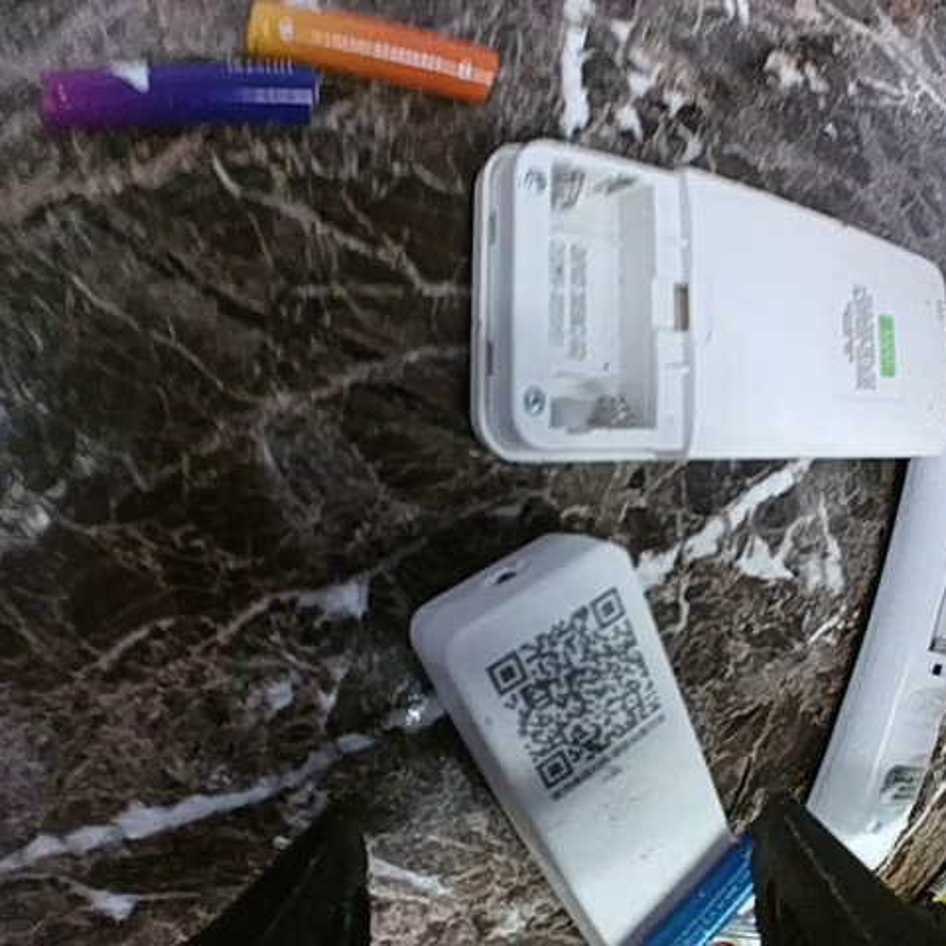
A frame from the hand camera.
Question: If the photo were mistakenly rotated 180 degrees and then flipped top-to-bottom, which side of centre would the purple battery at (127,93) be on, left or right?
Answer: right

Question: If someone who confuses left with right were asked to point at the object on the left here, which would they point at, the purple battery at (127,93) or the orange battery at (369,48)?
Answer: the orange battery

